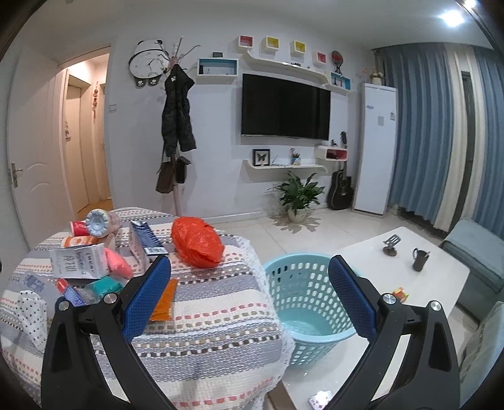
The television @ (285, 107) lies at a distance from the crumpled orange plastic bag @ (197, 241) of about 193.8 centimeters.
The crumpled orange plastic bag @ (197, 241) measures 7.5 centimeters across.
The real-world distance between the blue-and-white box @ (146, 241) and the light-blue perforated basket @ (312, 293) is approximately 46.8 centimeters.
